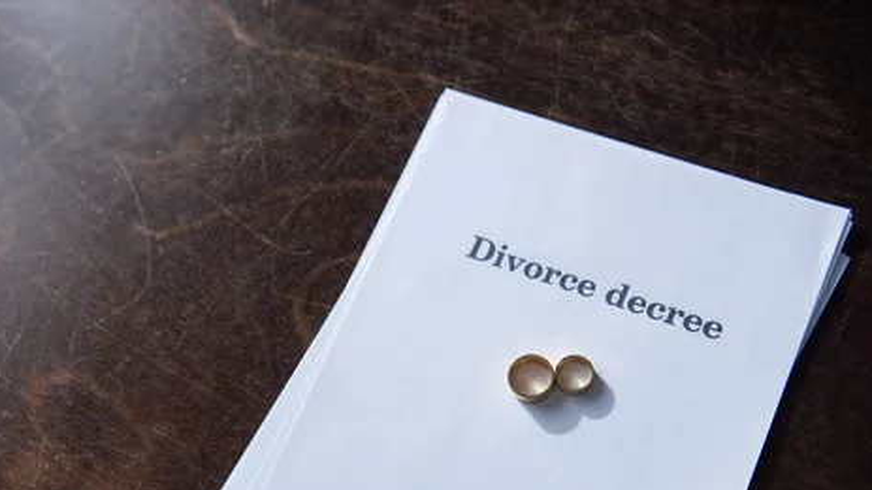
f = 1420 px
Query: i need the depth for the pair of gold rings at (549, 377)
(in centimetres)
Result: 69.0 centimeters
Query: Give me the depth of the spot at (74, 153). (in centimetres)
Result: 77.2 centimeters
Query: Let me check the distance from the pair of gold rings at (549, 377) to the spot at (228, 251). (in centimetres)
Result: 18.1 centimeters
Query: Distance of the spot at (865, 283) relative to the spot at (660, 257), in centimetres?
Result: 10.0 centimeters
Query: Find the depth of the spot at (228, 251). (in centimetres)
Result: 74.3 centimeters
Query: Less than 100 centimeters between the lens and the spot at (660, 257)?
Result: yep
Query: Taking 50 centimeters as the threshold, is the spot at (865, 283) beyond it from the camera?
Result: yep
